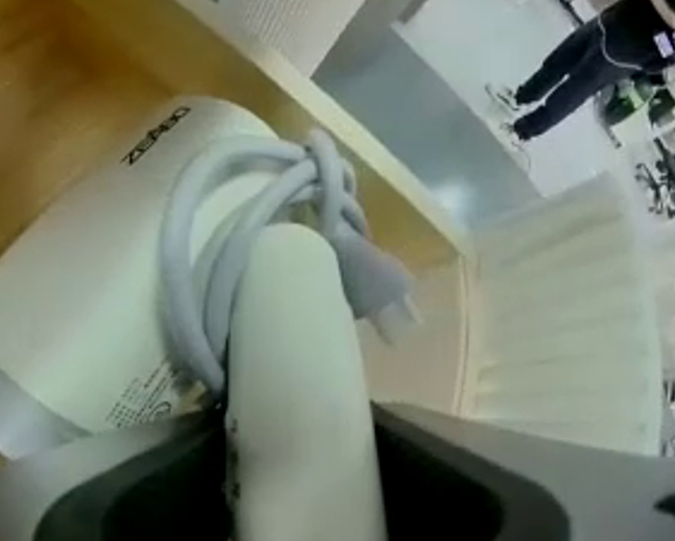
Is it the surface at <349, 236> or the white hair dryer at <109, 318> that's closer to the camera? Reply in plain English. The white hair dryer at <109, 318> is nearer the lens.
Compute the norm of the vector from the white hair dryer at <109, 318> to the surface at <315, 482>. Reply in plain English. Roughly 7.1 cm.
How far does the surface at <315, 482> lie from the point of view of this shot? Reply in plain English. It's roughly 8.2 cm from the lens.
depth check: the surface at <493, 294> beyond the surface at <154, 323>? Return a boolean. true
